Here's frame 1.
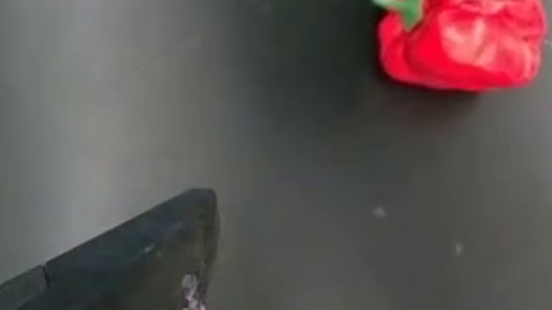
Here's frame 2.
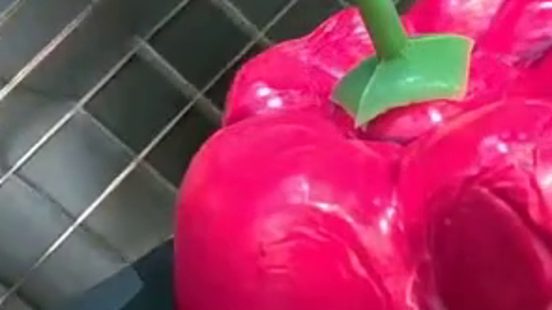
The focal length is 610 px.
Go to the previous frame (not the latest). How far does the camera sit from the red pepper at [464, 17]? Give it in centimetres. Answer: 24.9 centimeters
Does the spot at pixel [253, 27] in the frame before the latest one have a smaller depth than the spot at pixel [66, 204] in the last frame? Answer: No
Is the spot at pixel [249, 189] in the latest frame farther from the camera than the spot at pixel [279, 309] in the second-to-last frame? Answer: No
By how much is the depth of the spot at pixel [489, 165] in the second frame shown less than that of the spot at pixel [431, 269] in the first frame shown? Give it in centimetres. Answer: 22.8 centimeters
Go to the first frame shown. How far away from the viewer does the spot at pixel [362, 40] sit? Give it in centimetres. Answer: 30.5 centimeters
